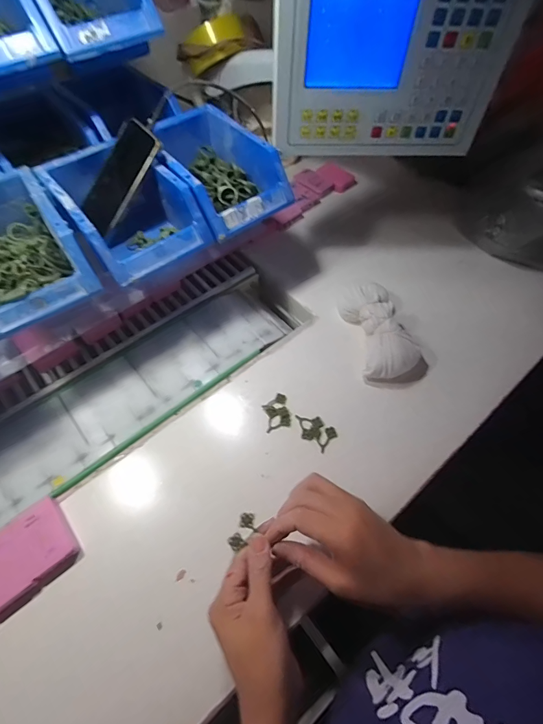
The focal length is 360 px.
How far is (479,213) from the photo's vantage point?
57.1 centimetres

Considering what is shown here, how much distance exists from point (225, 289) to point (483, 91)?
39.8cm

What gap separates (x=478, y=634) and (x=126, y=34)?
2.287 feet

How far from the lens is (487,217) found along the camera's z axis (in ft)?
1.830

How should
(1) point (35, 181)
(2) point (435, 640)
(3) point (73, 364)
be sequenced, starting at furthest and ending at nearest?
(3) point (73, 364), (1) point (35, 181), (2) point (435, 640)

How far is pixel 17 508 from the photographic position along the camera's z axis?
1.296ft

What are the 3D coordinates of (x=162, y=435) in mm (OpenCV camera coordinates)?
(-268, 181, 896)

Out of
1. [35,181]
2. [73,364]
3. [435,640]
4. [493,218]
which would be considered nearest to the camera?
[435,640]

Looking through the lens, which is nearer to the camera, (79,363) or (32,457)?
(32,457)

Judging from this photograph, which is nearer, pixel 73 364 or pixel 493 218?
pixel 73 364

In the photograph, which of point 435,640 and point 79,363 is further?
point 79,363

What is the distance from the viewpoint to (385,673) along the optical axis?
31.9 cm

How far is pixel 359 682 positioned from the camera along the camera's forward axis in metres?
0.319

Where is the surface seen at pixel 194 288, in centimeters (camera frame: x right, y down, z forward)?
(-12.0, -11.5, 56.8)

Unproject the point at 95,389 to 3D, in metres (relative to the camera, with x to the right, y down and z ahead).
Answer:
(-0.226, 0.035, 0.468)

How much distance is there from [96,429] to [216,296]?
25.0 centimetres

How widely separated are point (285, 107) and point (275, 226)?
221 millimetres

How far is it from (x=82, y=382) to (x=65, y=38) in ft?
1.252

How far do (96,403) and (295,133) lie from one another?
0.412 meters

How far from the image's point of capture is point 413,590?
285mm

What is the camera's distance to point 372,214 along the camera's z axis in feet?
2.433

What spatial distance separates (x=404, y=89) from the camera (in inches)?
16.08

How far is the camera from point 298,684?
0.282 m
